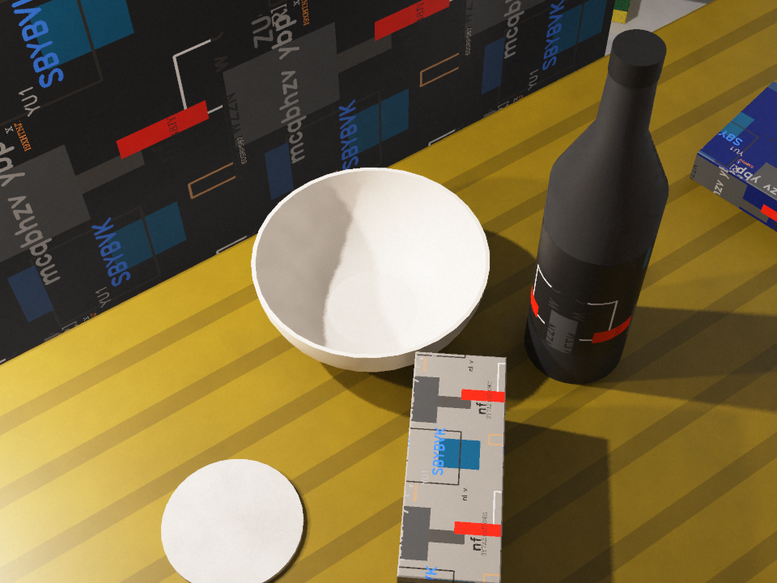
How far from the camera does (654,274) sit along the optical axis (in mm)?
909

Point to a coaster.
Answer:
(232, 524)

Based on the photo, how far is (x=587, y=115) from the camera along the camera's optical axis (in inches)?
39.85

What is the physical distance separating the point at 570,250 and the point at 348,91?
0.607 meters

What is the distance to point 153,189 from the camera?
47.44 inches

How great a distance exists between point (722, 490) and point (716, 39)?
47.2 centimetres

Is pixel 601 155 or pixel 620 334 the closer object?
pixel 601 155

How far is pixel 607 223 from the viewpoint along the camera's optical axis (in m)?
0.696

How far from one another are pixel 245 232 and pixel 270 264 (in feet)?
1.618

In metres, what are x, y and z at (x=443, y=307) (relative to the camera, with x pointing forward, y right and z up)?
(0.877, 0.043, -0.012)

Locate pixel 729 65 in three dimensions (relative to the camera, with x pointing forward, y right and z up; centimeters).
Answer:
(104.8, 31.7, 21.0)

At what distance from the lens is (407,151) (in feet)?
4.675

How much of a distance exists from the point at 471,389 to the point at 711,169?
334mm

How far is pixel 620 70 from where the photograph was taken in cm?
62.7

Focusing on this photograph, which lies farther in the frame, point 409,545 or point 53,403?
point 53,403

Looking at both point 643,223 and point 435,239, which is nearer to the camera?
point 643,223

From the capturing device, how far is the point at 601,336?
0.797 metres

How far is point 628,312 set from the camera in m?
0.789
